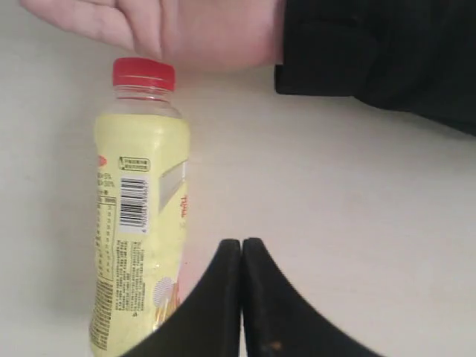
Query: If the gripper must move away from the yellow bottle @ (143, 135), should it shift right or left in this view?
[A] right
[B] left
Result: A
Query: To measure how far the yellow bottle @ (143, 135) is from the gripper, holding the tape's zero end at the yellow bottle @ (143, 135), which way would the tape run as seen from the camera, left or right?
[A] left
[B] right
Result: B
